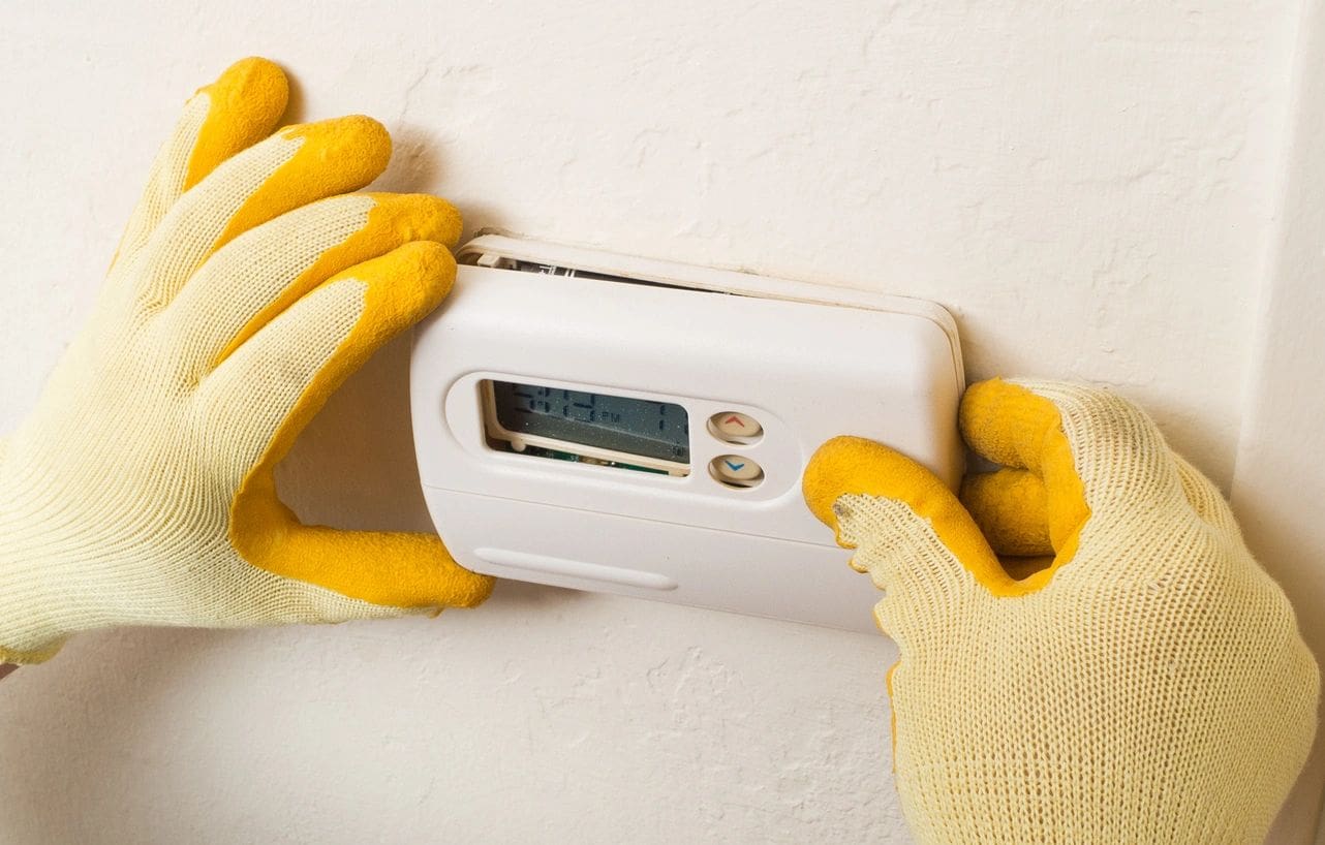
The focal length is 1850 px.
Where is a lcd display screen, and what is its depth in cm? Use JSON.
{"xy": [595, 420], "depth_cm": 50.8}
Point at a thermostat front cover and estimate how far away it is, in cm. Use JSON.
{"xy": [666, 421], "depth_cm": 50.0}
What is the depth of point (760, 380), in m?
0.472
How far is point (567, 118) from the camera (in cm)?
50.2
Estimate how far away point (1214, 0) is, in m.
0.438
